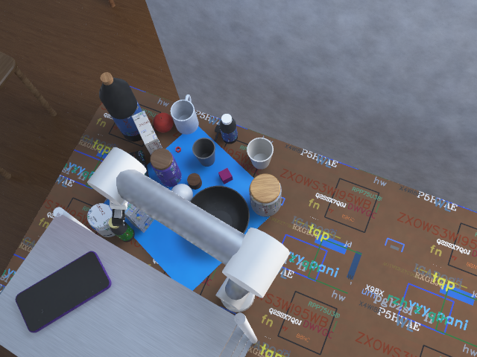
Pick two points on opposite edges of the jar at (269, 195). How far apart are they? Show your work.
True size ≈ 8.4 cm
Edges: (250, 195), (281, 195)
Size in the image = 281 - 250 = 31 px
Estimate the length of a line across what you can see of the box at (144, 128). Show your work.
True size ≈ 11.2 cm
Edges: (137, 114), (155, 150)
Size in the image = √((155 - 137)² + (150 - 114)²) = 40 px
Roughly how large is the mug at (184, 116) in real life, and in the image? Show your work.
True size ≈ 10.7 cm
Edges: (179, 100), (190, 133)
Size in the image = √((190 - 179)² + (133 - 100)²) = 35 px
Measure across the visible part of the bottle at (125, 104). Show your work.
True size ≈ 8.5 cm
Edges: (108, 113), (136, 99)
Size in the image = √((136 - 108)² + (113 - 99)²) = 31 px
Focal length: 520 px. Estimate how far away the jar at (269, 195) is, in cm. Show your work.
Depth = focal length × true size / size in the image = 520 × 8.4 / 31 = 140.9 cm
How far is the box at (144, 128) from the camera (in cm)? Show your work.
Depth = focal length × true size / size in the image = 520 × 11.2 / 40 = 145.6 cm
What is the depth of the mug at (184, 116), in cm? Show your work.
Depth = focal length × true size / size in the image = 520 × 10.7 / 35 = 159.0 cm
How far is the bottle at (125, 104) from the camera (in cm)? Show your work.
Depth = focal length × true size / size in the image = 520 × 8.5 / 31 = 142.6 cm
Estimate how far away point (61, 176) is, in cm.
161.4
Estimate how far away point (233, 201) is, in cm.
151.8
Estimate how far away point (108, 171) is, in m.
0.899
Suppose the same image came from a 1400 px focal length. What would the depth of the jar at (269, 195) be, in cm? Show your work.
Depth = focal length × true size / size in the image = 1400 × 8.4 / 31 = 379.4 cm
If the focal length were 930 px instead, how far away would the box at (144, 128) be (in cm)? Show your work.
Depth = focal length × true size / size in the image = 930 × 11.2 / 40 = 260.4 cm
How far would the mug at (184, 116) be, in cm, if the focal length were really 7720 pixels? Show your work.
Depth = focal length × true size / size in the image = 7720 × 10.7 / 35 = 2360.1 cm
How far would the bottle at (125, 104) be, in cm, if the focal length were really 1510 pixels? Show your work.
Depth = focal length × true size / size in the image = 1510 × 8.5 / 31 = 414.0 cm
